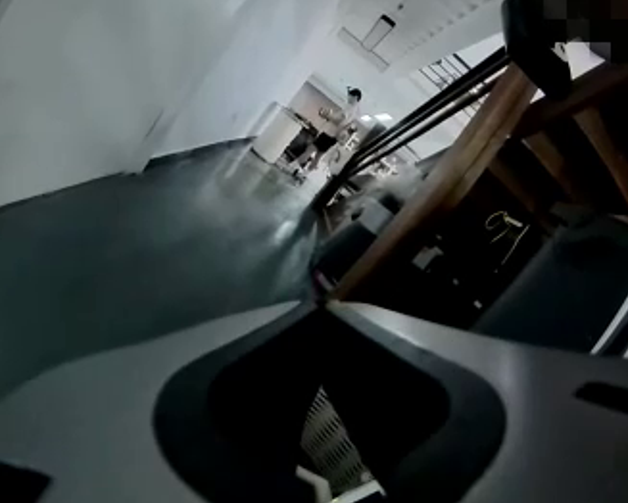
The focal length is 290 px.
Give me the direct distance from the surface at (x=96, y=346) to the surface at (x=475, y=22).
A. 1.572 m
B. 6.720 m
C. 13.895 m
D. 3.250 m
D
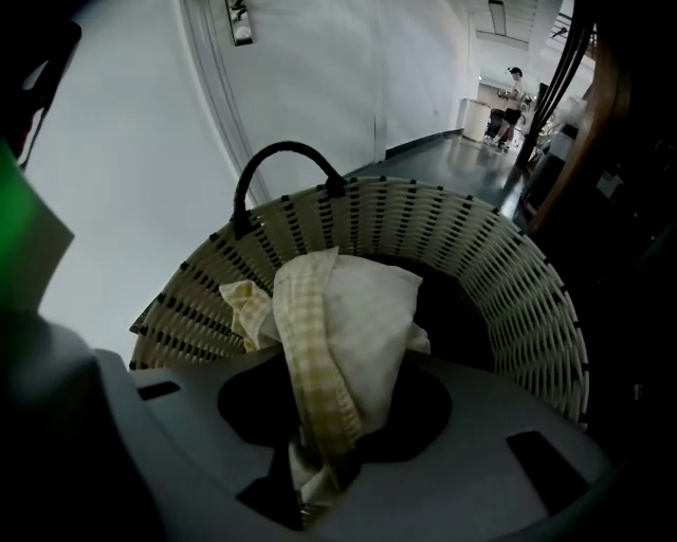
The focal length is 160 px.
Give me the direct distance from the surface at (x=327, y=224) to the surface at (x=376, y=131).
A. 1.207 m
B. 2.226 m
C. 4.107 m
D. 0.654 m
A
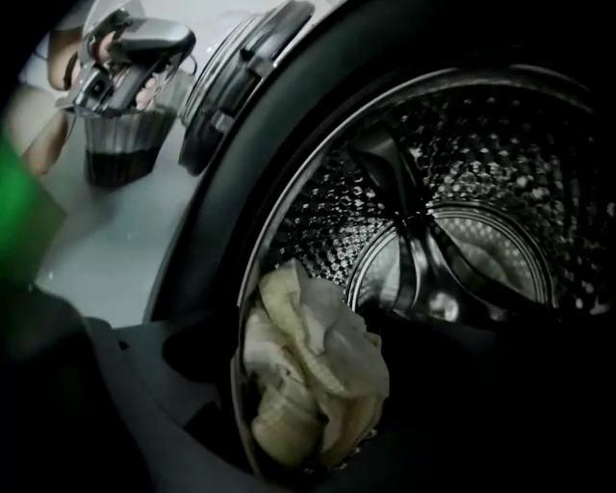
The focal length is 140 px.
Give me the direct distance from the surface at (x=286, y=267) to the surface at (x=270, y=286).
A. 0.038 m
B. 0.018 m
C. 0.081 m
A
